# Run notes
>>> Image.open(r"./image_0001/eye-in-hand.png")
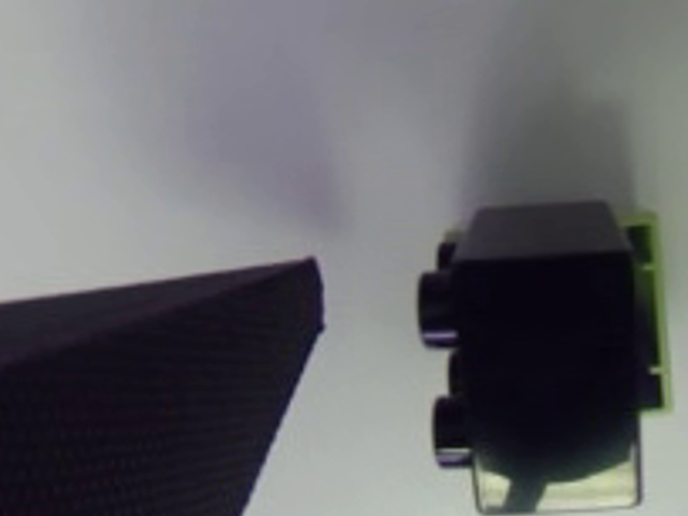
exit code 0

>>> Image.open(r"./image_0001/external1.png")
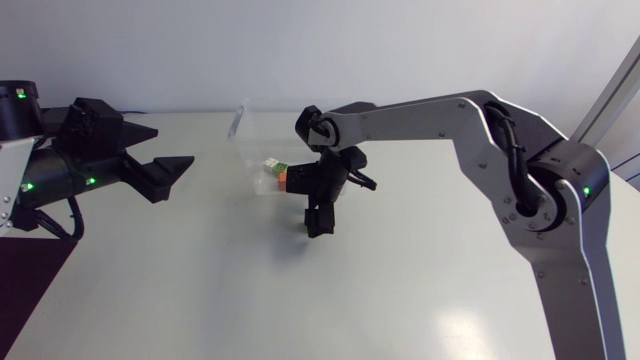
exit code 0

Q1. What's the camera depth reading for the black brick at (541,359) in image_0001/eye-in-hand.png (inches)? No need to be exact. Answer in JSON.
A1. {"value_in": 3}

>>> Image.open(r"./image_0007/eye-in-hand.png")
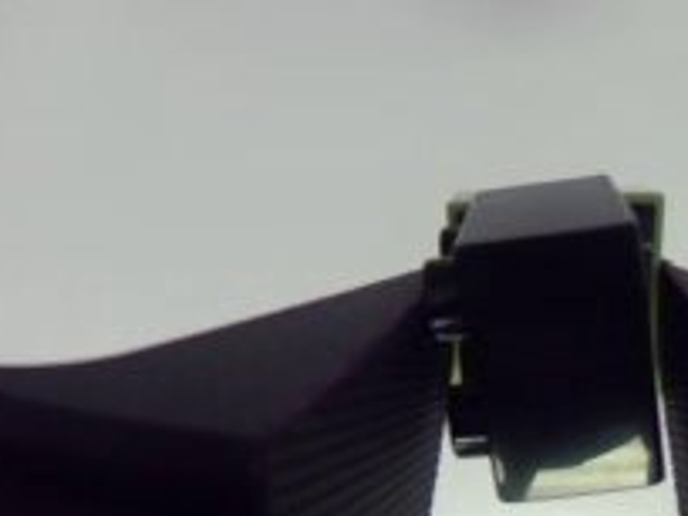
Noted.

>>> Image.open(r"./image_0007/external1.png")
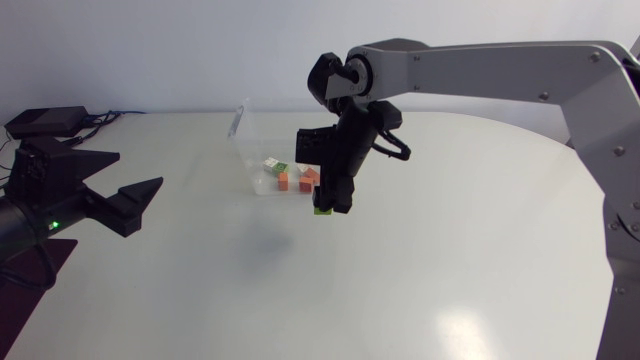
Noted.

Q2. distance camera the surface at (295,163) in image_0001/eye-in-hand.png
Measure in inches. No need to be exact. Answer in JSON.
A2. {"value_in": 5}

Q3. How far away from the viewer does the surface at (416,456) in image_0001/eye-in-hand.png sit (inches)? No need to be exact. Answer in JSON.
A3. {"value_in": 6}

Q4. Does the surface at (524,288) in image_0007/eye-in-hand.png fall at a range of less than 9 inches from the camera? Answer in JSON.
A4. {"value": true}

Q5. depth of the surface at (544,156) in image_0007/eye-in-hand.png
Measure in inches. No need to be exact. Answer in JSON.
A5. {"value_in": 9}

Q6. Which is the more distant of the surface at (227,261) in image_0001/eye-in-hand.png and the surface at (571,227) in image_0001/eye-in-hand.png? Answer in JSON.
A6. {"value": "surface at (227,261) in image_0001/eye-in-hand.png"}

